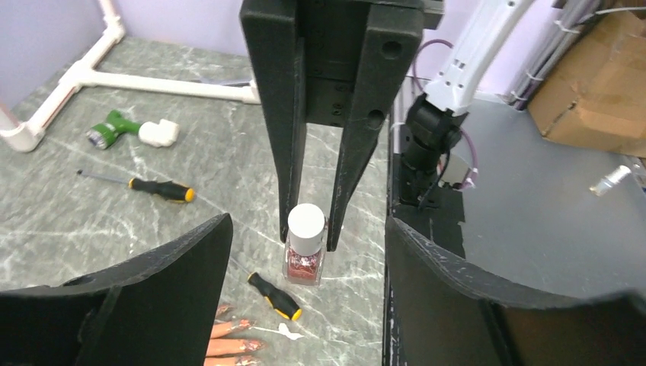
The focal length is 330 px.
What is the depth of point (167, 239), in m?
0.477
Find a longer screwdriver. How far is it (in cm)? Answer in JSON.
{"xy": [169, 190], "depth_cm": 49.7}
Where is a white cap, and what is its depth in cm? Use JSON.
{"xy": [305, 220], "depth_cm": 13.9}
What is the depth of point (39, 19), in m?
0.638
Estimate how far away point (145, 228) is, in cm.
48.4
